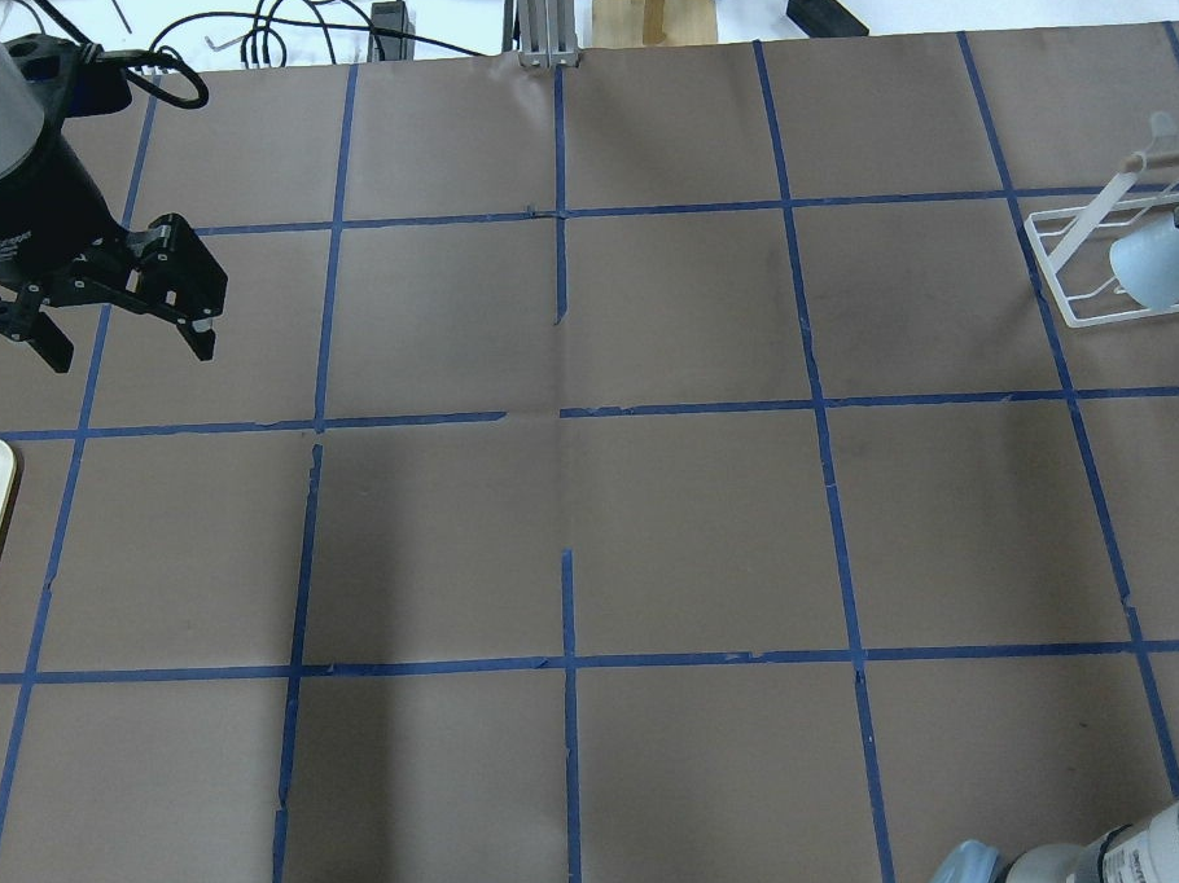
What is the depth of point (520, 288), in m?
0.95
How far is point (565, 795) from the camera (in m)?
0.74
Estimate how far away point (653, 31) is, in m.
1.15
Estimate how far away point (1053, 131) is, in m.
0.99
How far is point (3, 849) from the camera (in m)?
0.75
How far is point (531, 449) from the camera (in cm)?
87.0
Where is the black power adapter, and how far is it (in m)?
(819, 14), 1.157 m
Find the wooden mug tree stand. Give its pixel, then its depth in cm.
(656, 16), 114.2 cm
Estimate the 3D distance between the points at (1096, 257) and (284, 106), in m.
0.90
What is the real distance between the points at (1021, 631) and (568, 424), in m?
0.44
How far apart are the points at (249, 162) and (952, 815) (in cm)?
95.7
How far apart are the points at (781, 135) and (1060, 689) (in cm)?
62.2
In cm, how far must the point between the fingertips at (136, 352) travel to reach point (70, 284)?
9.1
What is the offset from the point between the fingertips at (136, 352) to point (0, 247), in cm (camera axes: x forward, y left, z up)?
-13.5, 0.5, 3.9
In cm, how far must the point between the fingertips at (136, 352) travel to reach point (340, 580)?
32.5
